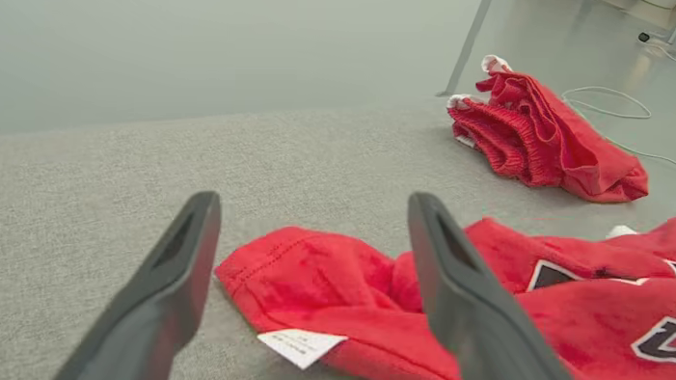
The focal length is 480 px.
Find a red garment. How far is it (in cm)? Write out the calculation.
Position in the image: (543, 147)
Endpoints: (521, 181), (575, 112)
Apparent size = sqrt((575 - 521)^2 + (181 - 112)^2) = 88 px
Real size: about 7.4 cm
Depth = focal length * real size / apparent size = 480 * 7.4 / 88 = 40.4 cm
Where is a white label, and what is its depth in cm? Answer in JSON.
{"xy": [299, 344], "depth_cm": 19.7}
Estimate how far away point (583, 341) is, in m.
0.214
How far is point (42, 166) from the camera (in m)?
0.296
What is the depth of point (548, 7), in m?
3.058
